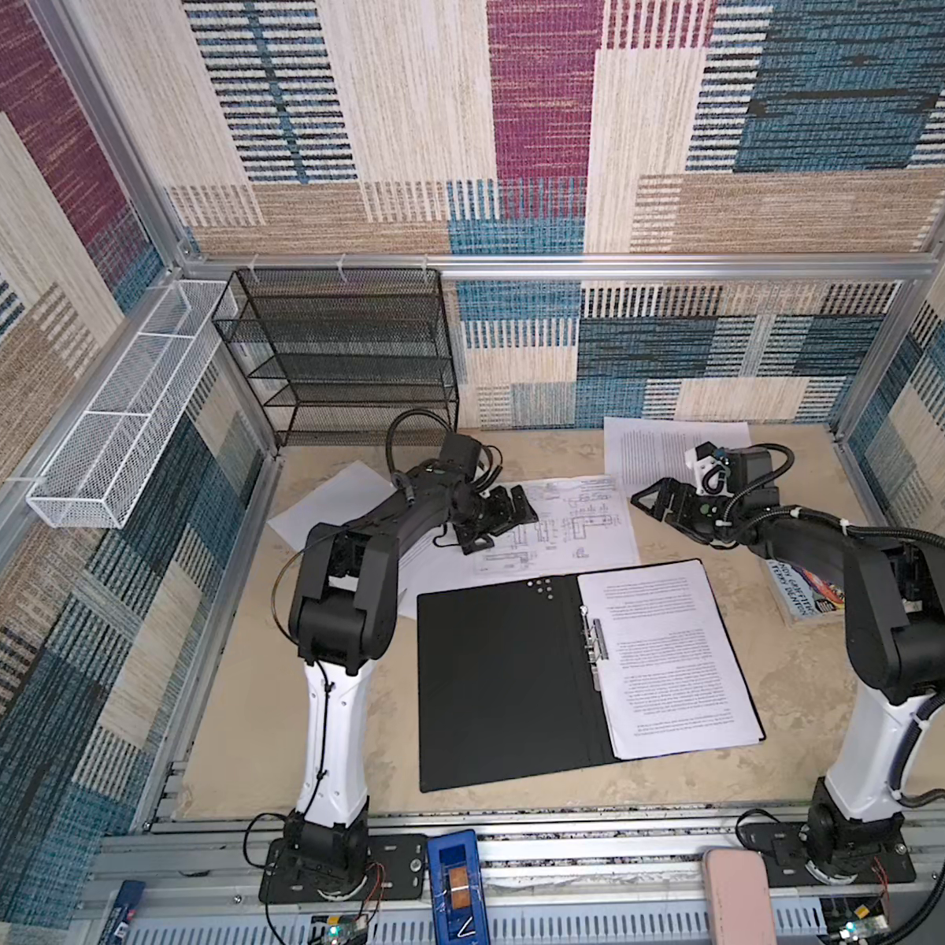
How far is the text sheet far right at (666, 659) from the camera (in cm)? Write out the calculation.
Physical span ≈ 22.8 cm
Edges: (595, 674), (736, 644)
Span in pixels = √((736 − 595)² + (674 − 644)²) = 144 px
Focal length ≈ 600 px
Depth = focal length × physical span / span in pixels = 600 × 22.8 / 144 = 95.0 cm
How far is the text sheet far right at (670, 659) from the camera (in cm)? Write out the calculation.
Physical span ≈ 29.3 cm
Edges: (650, 567), (690, 751)
Span in pixels = √((690 − 650)² + (751 − 567)²) = 188 px
Depth = focal length × physical span / span in pixels = 600 × 29.3 / 188 = 93.5 cm
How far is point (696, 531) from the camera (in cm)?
91.8
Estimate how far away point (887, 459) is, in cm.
113.3
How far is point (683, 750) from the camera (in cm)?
84.8
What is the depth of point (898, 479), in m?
1.095
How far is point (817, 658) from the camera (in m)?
0.921
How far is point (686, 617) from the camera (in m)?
0.964
